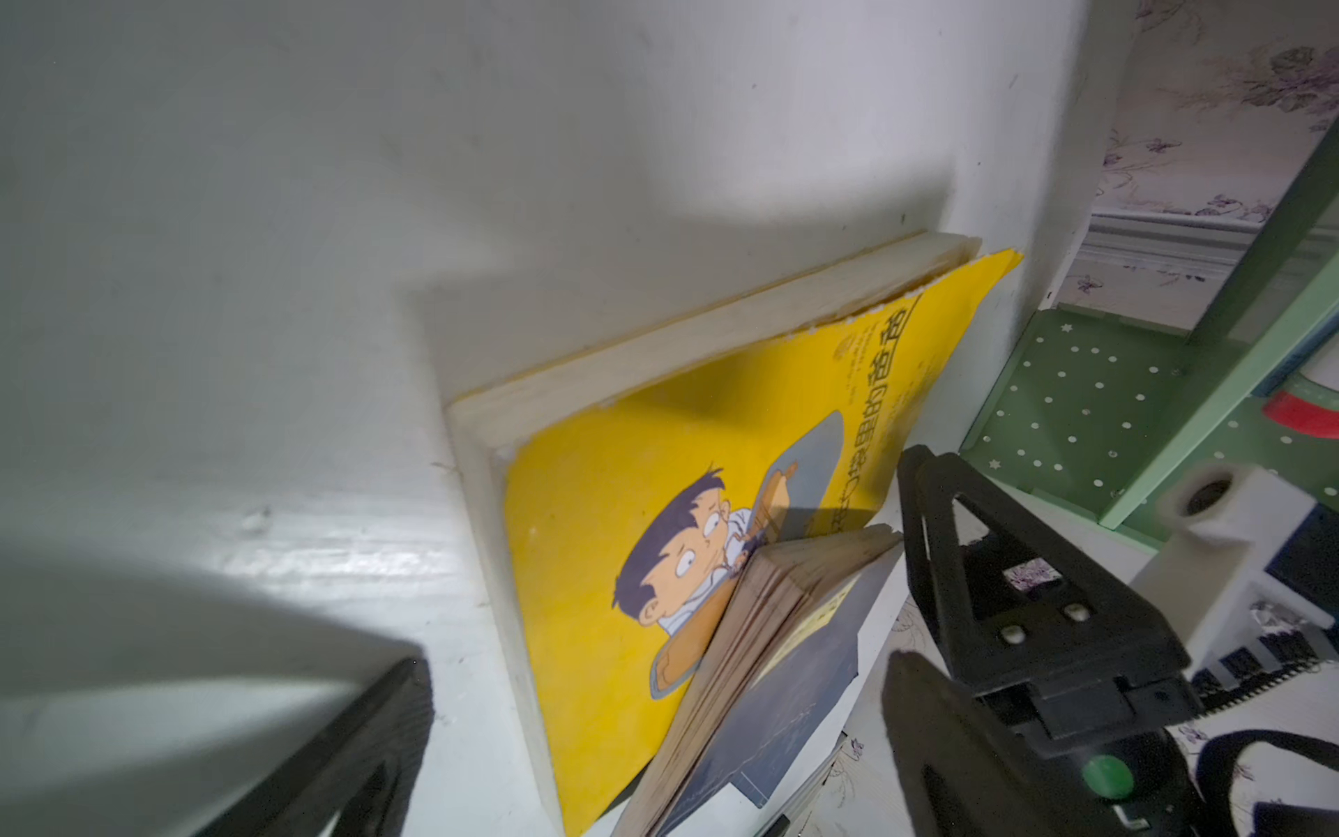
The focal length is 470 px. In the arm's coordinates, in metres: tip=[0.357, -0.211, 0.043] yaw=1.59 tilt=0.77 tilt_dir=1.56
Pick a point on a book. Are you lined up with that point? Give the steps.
Book: pixel (736, 423)
Going straight down, the gripper lands at: (602, 616)
Error right in the image ~ 0.041 m
Error up in the image ~ 0.033 m
Image right, in the arm's axes = (cos(yaw), sin(yaw)) = (cos(1.59), sin(1.59)) = (-0.019, 1.000)
Image up, in the arm's axes = (-sin(yaw), cos(yaw)) = (-1.000, -0.019)
Move = error right * image right + error up * image up = 0.041 * (-0.019, 1.000) + 0.033 * (-1.000, -0.019) = (-0.034, 0.040) m
New position = tip + move = (0.357, -0.211) + (-0.034, 0.040) = (0.323, -0.171) m
Length of the move = sqrt((-0.034)**2 + 0.040**2) = 0.052 m
Lined up (within 0.02 m)? 0.052 >= 0.02, so no
